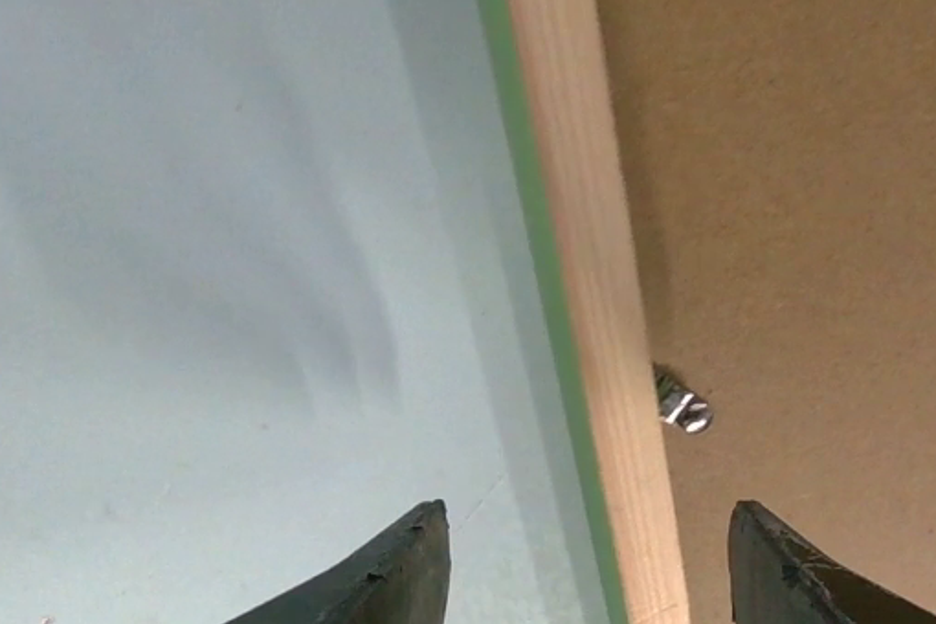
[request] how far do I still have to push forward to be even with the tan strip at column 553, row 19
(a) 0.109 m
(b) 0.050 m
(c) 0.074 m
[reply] b
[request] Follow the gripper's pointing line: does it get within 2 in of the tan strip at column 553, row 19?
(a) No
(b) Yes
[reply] a
